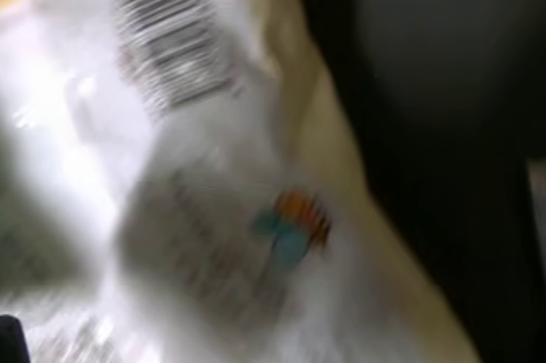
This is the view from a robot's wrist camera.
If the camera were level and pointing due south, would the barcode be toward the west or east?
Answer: East.
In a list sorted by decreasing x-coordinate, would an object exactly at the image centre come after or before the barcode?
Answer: Before.
